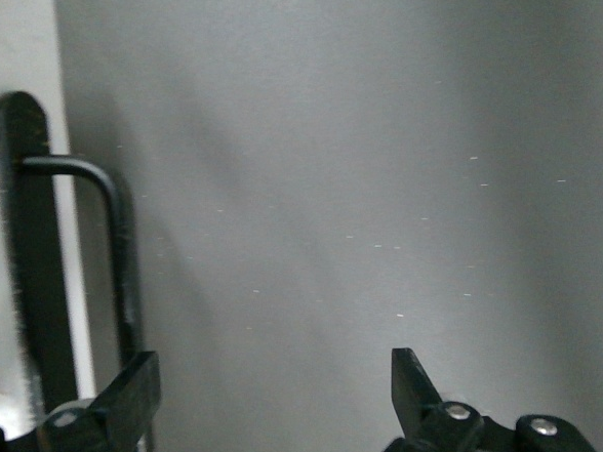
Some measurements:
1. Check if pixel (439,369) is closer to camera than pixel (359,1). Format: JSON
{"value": false}
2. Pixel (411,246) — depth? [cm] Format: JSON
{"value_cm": 30.8}
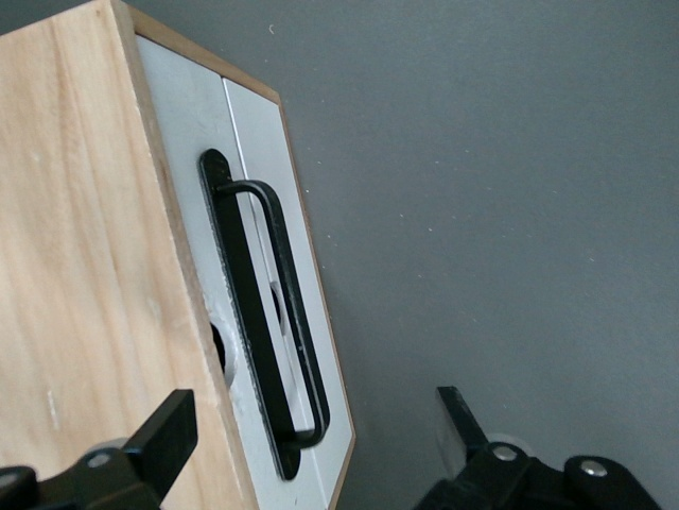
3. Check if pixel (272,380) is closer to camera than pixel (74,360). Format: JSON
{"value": false}
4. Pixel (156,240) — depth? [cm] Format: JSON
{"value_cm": 19.1}
